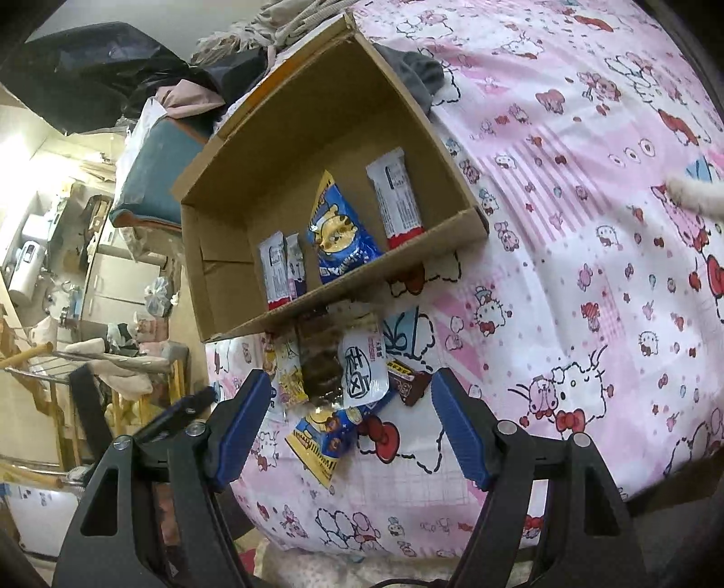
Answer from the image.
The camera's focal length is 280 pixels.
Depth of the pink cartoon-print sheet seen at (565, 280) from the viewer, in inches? roughly 6.0 inches
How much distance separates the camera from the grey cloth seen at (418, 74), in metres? roughly 0.230 metres
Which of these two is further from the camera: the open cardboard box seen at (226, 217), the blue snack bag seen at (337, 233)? the open cardboard box
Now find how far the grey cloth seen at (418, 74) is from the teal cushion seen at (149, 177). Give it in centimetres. roughly 64.7 centimetres
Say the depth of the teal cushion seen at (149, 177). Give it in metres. roughly 0.511 metres
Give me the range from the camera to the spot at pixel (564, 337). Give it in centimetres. roughly 15.1 centimetres
